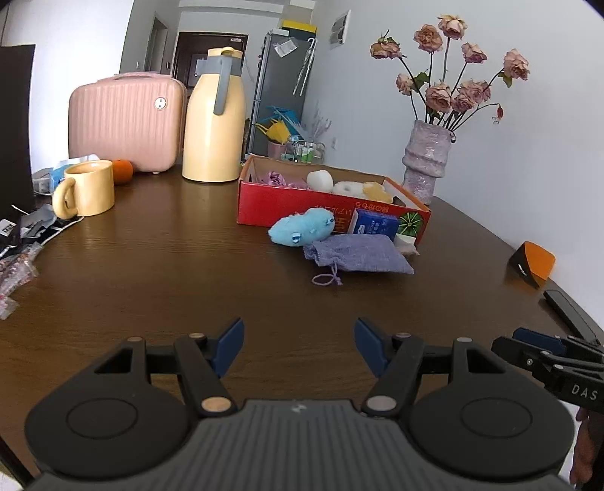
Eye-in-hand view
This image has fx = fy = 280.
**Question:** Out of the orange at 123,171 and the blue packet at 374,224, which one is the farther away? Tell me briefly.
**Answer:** the orange

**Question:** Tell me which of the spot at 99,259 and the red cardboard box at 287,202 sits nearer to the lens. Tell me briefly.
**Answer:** The spot at 99,259 is in front.

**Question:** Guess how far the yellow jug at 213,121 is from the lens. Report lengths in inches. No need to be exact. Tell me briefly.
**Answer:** The depth is 21 in.

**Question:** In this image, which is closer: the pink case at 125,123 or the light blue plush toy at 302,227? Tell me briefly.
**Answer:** The light blue plush toy is in front.

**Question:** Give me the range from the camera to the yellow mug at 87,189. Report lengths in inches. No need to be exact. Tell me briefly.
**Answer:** It's about 14 in away.

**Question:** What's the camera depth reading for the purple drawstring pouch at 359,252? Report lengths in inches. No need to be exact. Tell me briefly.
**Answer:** It's 14 in away.

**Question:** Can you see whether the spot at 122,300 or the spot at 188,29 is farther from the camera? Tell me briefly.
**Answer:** Looks like the spot at 188,29.

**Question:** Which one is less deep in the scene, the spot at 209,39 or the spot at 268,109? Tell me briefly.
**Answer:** The spot at 268,109 is nearer the lens.

